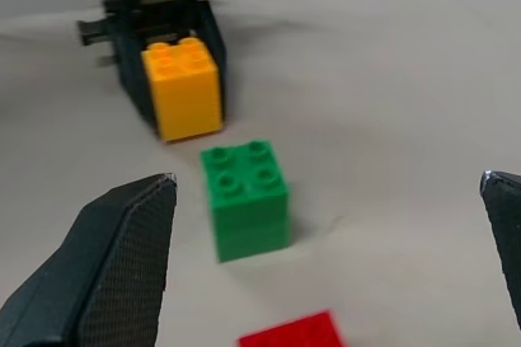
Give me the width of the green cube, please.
2.9 centimeters

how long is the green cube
4.6 centimeters

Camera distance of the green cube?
19.3 centimeters

